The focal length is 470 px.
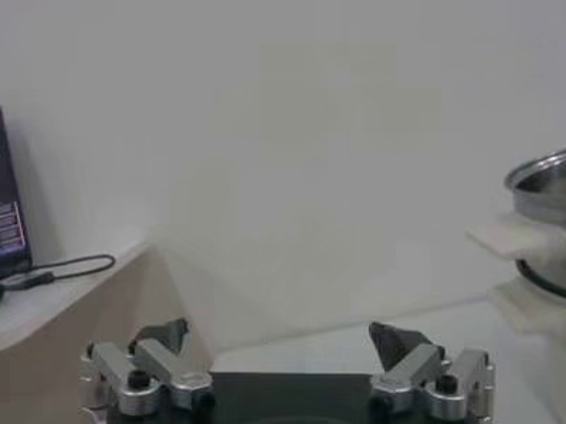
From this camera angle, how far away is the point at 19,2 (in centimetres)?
70.0

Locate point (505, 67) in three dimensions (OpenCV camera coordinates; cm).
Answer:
(29.4, -19.1, 62.9)

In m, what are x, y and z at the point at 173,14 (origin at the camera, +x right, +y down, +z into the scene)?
(-0.160, -0.287, 0.672)

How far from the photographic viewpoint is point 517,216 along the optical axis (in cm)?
37.8

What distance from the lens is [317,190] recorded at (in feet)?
2.25

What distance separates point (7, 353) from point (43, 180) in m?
0.32

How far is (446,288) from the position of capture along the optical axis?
68.1 centimetres

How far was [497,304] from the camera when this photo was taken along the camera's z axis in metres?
0.40

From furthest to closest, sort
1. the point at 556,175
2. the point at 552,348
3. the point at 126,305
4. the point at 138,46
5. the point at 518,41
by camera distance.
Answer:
1. the point at 126,305
2. the point at 138,46
3. the point at 518,41
4. the point at 556,175
5. the point at 552,348

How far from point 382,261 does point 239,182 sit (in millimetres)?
241

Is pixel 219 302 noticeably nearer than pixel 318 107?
No

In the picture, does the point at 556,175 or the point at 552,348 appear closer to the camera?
the point at 552,348

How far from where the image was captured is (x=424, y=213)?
2.200 ft

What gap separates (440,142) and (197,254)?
391 millimetres

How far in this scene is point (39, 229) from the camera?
0.75m

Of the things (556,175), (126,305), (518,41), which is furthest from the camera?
(126,305)

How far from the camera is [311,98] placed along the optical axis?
666 mm

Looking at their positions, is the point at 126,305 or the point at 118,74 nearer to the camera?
the point at 118,74

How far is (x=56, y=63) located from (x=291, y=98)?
0.37m

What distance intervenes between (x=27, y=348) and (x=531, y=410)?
0.76 m

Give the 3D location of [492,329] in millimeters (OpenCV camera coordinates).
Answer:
(261, 147, 591)

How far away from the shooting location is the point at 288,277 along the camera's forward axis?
70.9 centimetres

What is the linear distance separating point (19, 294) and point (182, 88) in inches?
14.09
